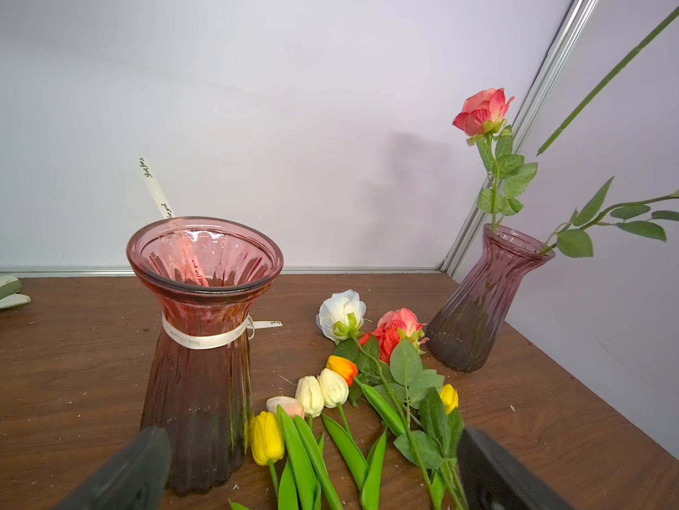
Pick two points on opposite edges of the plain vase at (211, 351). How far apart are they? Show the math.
Real size ≈ 21.5 cm
Edges: (201, 218), (222, 483)
Apparent size = √((222 - 201)² + (483 - 218)²) = 266 px
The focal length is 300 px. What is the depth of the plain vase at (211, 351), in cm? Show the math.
Distance from the camera = focal length × real size / apparent size = 300 × 21.5 / 266 = 24.2 cm
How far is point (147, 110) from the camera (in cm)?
43.2
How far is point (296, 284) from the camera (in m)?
0.59
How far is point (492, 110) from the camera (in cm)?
43.9
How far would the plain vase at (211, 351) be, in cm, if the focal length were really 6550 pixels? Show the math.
Distance from the camera = focal length × real size / apparent size = 6550 × 21.5 / 266 = 529.4 cm
